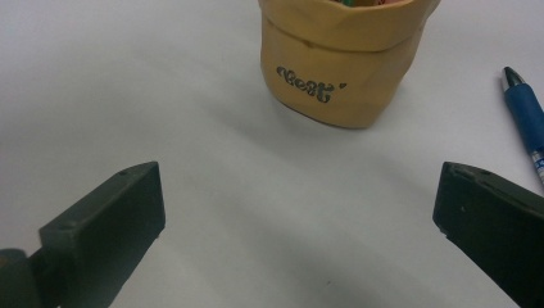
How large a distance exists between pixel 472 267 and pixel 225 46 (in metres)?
0.201

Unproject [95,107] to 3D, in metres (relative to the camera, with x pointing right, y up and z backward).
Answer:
(-0.127, 0.034, -0.201)

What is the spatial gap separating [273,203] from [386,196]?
0.188 feet

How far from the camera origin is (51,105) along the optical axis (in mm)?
208

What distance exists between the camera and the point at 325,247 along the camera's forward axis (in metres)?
0.133

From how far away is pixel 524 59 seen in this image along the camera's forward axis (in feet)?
0.540

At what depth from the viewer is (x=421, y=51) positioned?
18.0 centimetres

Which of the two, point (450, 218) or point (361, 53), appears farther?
point (361, 53)

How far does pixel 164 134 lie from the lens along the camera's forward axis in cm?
18.0

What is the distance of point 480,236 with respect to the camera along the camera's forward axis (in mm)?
74

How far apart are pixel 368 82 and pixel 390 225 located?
68 mm

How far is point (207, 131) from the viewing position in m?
0.176

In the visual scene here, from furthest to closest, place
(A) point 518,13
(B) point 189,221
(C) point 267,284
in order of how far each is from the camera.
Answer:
(A) point 518,13
(B) point 189,221
(C) point 267,284

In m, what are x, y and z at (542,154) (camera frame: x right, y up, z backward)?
(0.129, 0.000, -0.131)

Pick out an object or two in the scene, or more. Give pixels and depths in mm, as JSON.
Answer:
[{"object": "pen", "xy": [526, 118], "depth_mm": 140}, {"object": "pot", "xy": [340, 63], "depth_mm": 118}]

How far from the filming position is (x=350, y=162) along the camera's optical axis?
0.151 meters

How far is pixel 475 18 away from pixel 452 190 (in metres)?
0.168

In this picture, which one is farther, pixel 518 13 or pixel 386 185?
pixel 518 13
